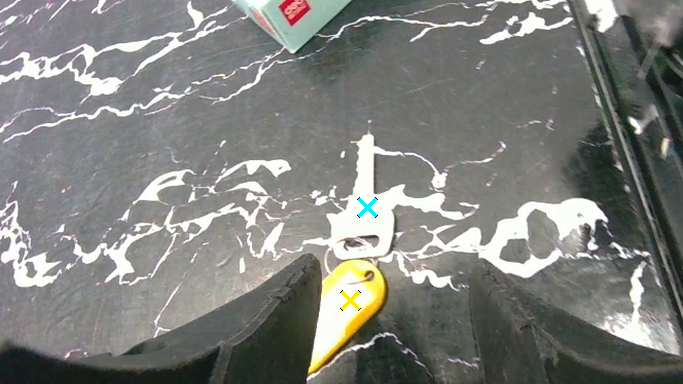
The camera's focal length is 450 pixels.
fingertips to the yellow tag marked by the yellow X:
23 mm
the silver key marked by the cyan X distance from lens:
173 mm
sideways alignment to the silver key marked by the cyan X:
left: 11 mm
